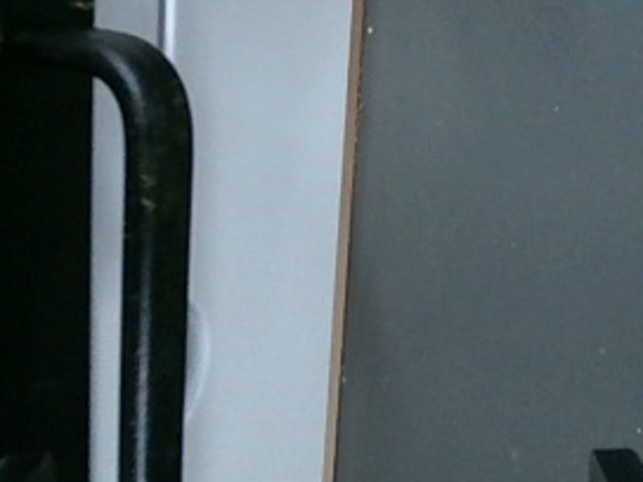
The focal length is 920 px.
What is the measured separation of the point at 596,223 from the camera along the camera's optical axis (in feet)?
0.967

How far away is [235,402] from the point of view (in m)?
0.277

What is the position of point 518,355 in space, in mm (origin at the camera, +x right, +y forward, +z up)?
(68, 316, -39)

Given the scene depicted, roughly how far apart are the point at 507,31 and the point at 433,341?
0.112 m

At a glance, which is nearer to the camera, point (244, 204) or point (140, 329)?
point (140, 329)

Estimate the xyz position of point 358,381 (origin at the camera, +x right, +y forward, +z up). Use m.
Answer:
(0.014, 0.348, -0.052)

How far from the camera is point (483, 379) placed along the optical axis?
1.064 ft

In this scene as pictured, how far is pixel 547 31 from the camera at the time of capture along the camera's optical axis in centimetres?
28.8

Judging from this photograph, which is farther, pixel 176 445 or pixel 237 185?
pixel 237 185

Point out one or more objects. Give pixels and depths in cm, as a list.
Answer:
- black bar handle (152, 346): 17.4 cm

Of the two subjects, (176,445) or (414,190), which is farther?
(414,190)

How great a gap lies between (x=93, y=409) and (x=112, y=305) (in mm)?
23

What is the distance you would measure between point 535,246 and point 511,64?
0.061 metres

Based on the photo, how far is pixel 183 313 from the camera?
17.9 centimetres

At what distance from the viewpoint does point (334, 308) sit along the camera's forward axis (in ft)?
1.099

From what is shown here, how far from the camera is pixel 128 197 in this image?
168 millimetres

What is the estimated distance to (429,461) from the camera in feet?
1.120
